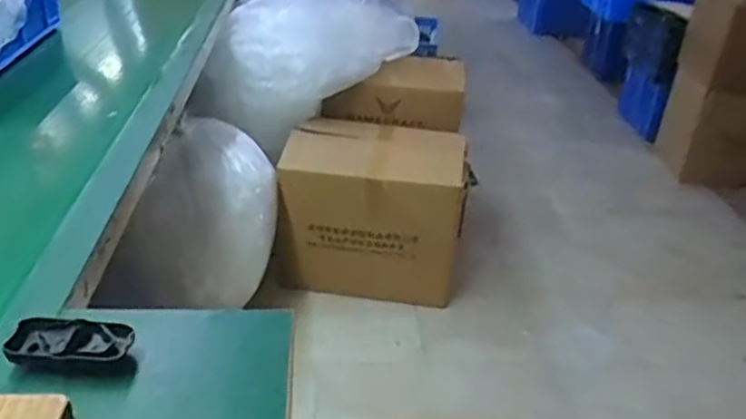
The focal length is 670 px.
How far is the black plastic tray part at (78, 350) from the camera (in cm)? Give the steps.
Edges: (4, 342), (130, 347)
Actual size ≈ 12.1 cm
Size in the image = √((130 - 4)² + (347 - 342)²) = 126 px
Depth = focal length × actual size / size in the image = 670 × 12.1 / 126 = 64.3 cm
